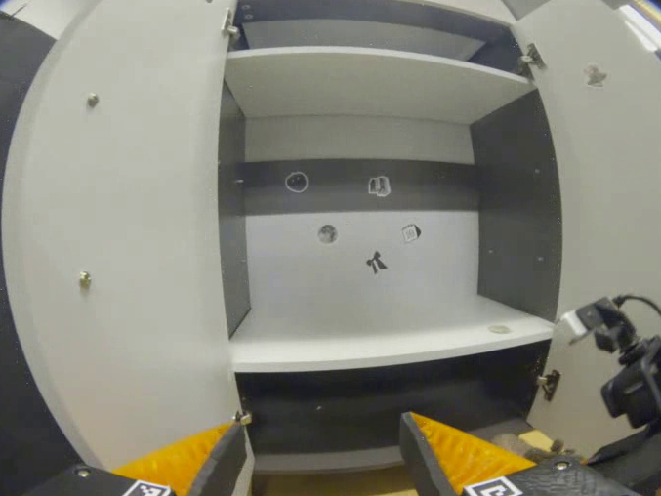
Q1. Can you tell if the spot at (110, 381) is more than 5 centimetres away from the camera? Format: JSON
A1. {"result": true}

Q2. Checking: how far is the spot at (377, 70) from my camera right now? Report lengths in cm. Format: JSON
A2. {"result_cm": 42.7}

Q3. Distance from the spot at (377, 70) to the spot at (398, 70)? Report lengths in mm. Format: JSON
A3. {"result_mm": 35}

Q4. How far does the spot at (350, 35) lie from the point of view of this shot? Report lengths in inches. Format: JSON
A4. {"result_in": 20.6}

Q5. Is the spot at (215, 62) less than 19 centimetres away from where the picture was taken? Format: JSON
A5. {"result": false}

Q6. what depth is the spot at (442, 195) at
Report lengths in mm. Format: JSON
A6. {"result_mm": 620}

